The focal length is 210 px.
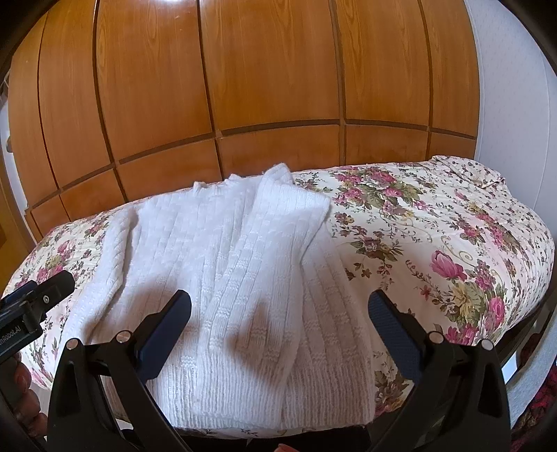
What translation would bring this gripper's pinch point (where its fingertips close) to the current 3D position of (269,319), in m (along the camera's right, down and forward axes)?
(-0.009, 0.045, 0.064)

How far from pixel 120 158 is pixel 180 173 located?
0.24m

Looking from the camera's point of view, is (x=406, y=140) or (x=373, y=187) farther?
(x=406, y=140)

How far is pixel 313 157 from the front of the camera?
649 mm

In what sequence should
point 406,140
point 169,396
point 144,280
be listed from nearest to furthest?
point 169,396 → point 144,280 → point 406,140

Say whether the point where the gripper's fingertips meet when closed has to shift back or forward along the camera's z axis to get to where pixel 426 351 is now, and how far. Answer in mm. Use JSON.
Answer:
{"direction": "back", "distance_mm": 73}

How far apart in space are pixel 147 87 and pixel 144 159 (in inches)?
9.44

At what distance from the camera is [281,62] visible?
464mm

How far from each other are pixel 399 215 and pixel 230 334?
0.37 m

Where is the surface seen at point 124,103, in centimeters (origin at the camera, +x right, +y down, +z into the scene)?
(-48.7, -41.0, 44.9)

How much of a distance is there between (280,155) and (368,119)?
1.049ft

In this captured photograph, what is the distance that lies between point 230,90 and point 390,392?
706 millimetres

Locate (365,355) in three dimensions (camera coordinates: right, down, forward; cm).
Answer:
(8.4, 11.8, 17.0)

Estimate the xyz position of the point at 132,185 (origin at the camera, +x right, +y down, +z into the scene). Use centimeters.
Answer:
(-51.9, -17.0, 61.7)

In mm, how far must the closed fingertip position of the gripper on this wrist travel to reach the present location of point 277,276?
106

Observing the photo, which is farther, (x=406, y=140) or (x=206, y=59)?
(x=406, y=140)

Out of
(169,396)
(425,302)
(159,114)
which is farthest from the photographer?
(159,114)

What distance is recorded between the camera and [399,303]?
0.22 metres

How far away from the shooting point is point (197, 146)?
58.6cm

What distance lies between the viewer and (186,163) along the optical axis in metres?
0.61

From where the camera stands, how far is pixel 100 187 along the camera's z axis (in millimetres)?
588

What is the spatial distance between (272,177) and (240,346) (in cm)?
32.3

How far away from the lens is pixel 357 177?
20.61 inches

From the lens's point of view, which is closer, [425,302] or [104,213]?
[425,302]

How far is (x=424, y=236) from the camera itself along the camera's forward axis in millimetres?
309

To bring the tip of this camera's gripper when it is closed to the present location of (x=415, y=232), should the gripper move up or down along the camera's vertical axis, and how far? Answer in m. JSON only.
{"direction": "up", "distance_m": 0.038}

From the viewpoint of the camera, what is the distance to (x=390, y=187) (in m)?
0.47
